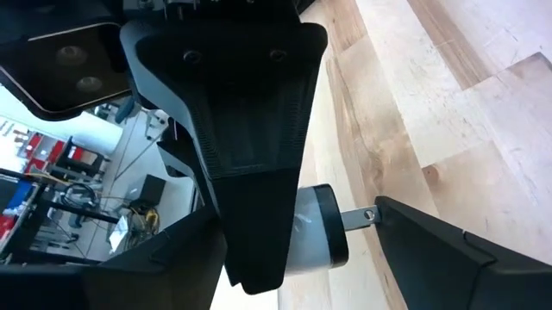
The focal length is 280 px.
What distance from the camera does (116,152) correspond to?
542.1cm

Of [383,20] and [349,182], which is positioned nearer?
[349,182]

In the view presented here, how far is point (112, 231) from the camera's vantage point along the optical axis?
10.485 ft

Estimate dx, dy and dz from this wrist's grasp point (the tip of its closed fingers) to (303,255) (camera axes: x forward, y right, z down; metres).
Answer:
(-0.015, -0.002, 0.014)

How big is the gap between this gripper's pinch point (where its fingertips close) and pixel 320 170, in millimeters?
156

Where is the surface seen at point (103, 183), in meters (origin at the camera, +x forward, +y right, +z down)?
(5.186, -3.279, 0.493)

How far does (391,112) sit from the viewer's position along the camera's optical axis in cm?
23.2

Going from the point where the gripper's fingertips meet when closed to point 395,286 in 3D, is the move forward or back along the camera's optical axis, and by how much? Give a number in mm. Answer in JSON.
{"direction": "forward", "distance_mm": 64}

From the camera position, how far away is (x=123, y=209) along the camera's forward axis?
10.616 ft

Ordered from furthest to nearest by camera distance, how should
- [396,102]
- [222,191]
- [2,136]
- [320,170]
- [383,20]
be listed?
[2,136], [383,20], [320,170], [396,102], [222,191]

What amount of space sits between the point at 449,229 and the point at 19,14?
14.7 centimetres

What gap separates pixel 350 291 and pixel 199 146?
0.166 meters

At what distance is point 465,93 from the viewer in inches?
7.57

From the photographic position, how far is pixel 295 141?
8.5 centimetres

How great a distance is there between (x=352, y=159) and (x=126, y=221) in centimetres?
332.3

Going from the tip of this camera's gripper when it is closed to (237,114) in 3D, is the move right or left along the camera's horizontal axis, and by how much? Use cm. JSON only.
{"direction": "left", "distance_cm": 2.2}

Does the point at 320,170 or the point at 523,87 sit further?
the point at 320,170

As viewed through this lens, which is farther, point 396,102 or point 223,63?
point 396,102

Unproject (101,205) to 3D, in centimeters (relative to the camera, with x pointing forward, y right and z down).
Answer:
(336.0, -214.7, 58.1)

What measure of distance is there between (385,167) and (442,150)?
0.040 metres

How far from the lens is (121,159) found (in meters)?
4.969

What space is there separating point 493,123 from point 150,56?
0.638 feet

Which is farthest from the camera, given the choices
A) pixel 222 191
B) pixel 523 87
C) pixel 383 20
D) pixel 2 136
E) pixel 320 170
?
pixel 2 136

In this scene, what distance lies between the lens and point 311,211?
0.098 m

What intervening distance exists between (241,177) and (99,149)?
6478 mm

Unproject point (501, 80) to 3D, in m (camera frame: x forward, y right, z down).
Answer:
(0.179, 0.144, -0.050)

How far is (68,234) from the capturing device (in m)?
3.652
